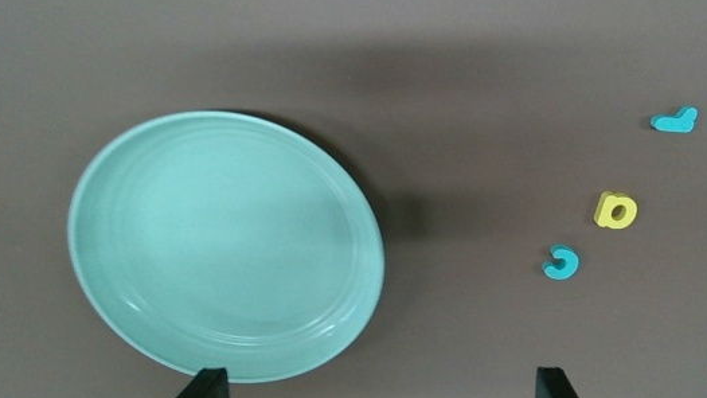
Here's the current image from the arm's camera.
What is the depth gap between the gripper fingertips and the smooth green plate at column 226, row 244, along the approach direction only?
That'd be 0.188 metres.
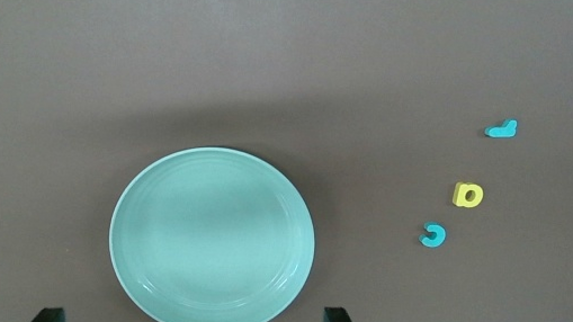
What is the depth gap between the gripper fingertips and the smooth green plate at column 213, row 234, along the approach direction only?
That'd be 0.272 metres.
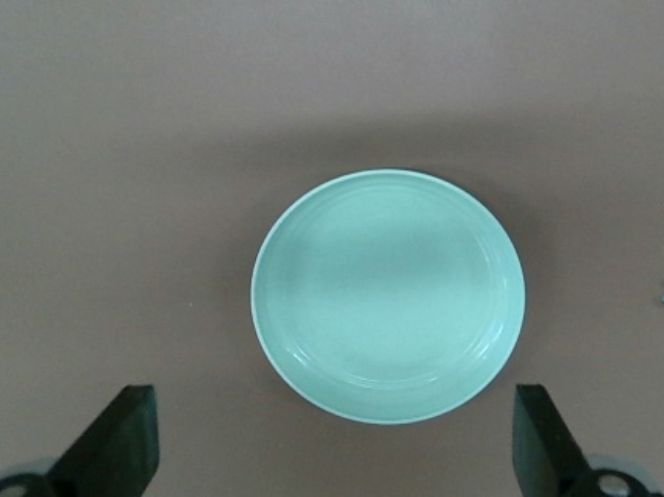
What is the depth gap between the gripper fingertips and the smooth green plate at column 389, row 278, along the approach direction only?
That'd be 0.288 metres.
